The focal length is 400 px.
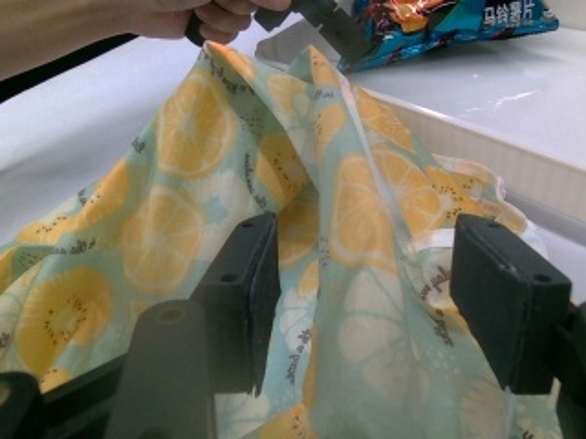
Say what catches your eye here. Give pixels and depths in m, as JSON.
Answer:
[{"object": "cloth", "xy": [347, 200], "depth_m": 0.134}]

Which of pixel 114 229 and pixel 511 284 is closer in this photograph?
pixel 511 284

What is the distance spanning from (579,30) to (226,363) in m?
0.376

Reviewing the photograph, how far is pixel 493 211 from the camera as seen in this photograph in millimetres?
172

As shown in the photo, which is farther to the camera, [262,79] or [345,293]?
[262,79]

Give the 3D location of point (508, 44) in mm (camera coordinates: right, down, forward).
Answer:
(178, -145, 312)

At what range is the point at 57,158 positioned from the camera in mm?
383

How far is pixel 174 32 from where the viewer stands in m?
0.322

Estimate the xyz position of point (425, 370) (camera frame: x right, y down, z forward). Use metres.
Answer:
(0.038, 0.043, 0.111)

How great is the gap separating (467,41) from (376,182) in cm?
23.4

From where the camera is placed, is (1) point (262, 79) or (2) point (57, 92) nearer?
(1) point (262, 79)

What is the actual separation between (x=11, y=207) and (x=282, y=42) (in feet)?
0.870

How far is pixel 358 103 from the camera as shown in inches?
7.67

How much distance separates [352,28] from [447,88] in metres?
0.088

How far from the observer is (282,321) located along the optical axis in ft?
0.654

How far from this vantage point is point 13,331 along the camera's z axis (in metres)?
0.158

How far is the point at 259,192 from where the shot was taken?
0.206m

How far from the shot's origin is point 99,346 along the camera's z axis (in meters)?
0.179
